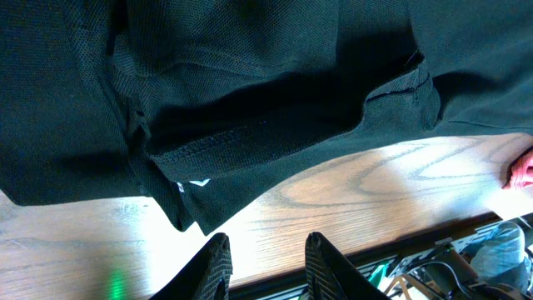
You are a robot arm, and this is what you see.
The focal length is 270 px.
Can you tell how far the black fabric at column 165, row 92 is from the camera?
13.6 cm.
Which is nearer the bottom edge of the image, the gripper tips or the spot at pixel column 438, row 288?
The spot at pixel column 438, row 288.
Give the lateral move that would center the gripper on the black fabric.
Left: 5.2 cm.
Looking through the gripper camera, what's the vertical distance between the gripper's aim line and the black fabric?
Up: 3.8 cm.
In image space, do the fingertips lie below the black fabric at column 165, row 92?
Yes.
